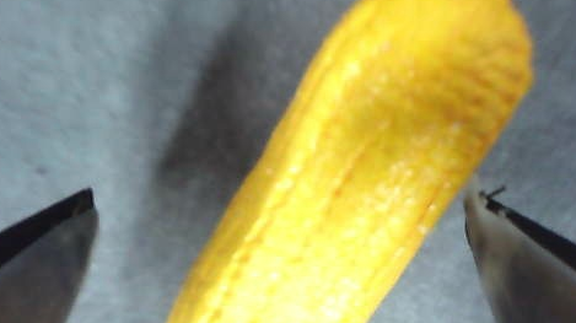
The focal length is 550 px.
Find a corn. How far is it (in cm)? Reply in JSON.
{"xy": [356, 198], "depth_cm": 11.3}
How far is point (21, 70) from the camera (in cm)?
15.0
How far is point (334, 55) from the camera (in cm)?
11.6
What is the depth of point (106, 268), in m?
0.156
